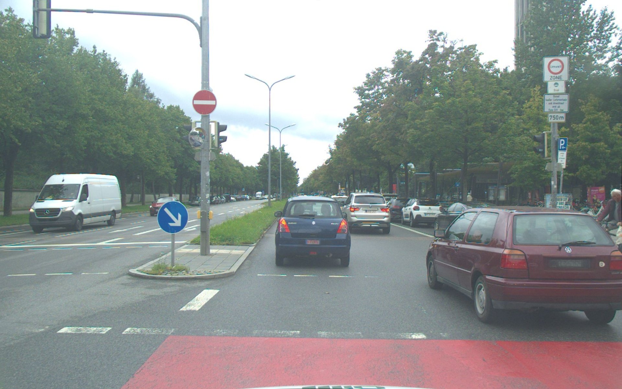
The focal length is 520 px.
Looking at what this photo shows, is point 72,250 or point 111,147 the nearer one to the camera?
point 72,250

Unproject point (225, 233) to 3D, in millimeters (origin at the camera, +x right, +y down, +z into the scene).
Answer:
(-2775, 1231, 16011)

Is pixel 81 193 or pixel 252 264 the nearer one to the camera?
pixel 252 264

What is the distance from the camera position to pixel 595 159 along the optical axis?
2722 cm

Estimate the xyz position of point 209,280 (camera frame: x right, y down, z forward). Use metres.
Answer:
(-1.97, 1.56, 9.64)

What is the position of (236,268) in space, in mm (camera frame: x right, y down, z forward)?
(-1629, 1512, 10792)

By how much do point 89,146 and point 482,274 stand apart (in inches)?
1606

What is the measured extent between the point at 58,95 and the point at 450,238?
29.7 m

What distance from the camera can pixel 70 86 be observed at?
3198 centimetres

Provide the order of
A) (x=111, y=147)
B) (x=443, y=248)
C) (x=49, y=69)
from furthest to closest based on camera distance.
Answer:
1. (x=111, y=147)
2. (x=49, y=69)
3. (x=443, y=248)

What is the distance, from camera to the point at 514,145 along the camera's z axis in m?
25.8

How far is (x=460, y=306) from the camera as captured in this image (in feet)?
24.5

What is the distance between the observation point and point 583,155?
2684 cm

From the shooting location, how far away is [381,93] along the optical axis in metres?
50.2

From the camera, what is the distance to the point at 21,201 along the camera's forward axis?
55656 millimetres

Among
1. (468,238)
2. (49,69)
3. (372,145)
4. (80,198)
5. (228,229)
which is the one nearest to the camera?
(468,238)

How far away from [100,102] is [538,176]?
33.0 m

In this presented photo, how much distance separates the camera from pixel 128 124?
156ft

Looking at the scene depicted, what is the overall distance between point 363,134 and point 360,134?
5.99 feet

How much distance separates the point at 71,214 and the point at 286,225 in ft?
52.5

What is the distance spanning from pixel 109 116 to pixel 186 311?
3689 centimetres

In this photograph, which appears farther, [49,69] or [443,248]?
[49,69]

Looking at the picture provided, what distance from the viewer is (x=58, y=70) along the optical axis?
30.4 meters
